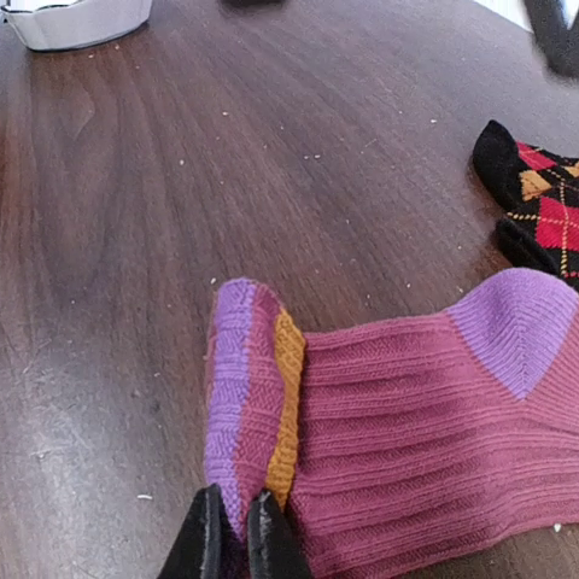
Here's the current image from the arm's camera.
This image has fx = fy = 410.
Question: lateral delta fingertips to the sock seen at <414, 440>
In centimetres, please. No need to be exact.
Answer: Looks like 5 centimetres to the right.

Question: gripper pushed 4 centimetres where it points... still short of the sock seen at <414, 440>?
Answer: Nope

